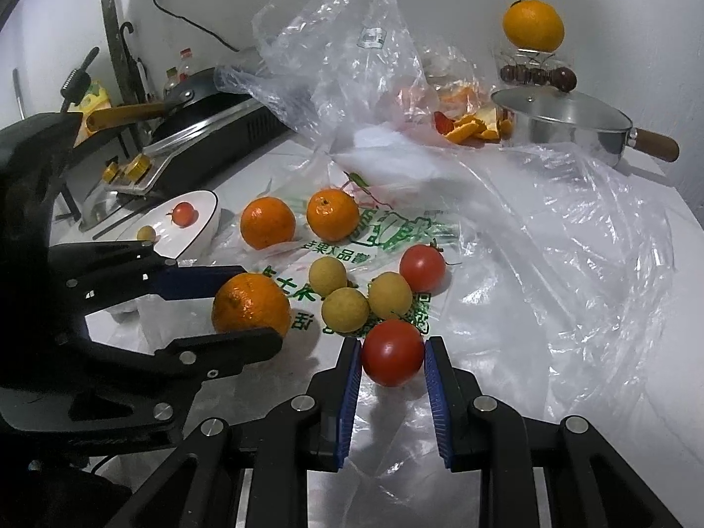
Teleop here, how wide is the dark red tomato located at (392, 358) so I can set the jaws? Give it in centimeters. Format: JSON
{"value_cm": 2.6}
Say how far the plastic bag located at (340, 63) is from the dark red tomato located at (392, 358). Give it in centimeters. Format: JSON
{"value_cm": 34.2}
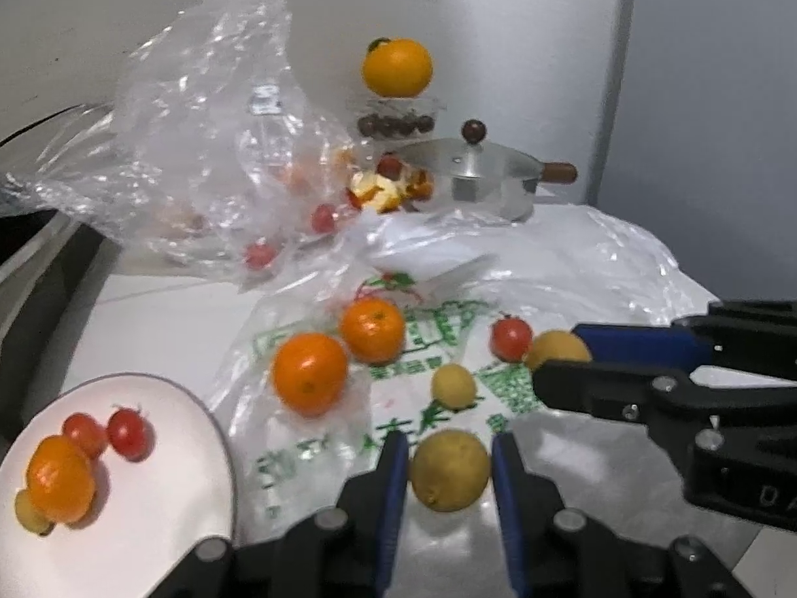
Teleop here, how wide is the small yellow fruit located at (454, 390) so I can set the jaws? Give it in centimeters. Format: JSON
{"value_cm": 2.5}
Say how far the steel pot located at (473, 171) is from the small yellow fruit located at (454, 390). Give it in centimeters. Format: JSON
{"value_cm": 25.8}
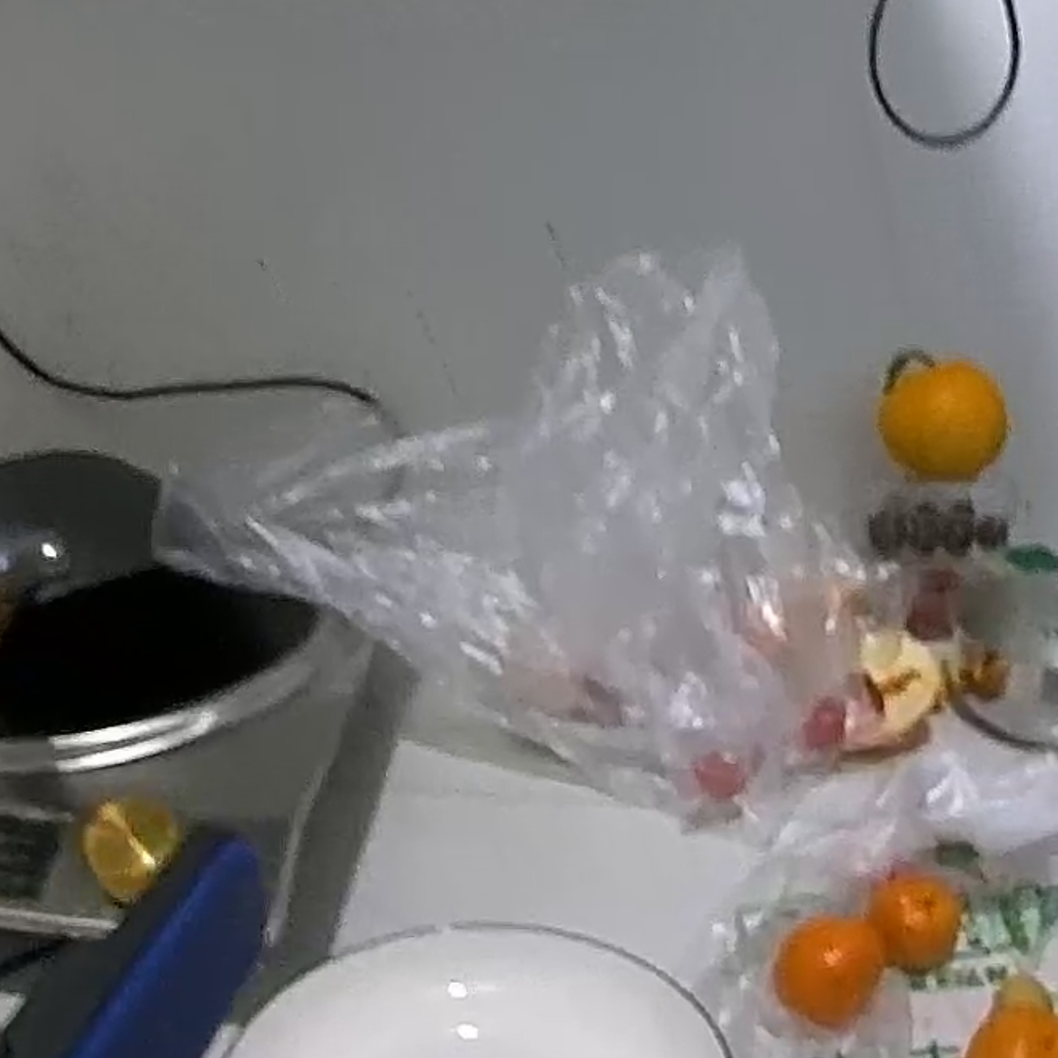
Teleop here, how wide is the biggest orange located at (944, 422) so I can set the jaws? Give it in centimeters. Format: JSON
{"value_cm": 9.8}
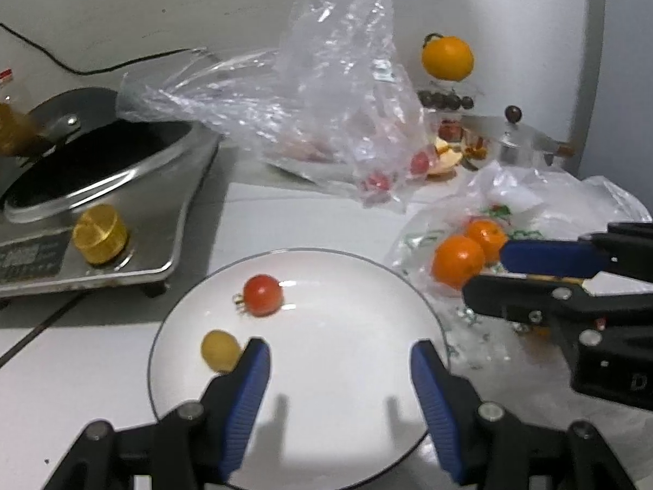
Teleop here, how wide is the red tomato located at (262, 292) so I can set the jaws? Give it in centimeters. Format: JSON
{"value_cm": 2.8}
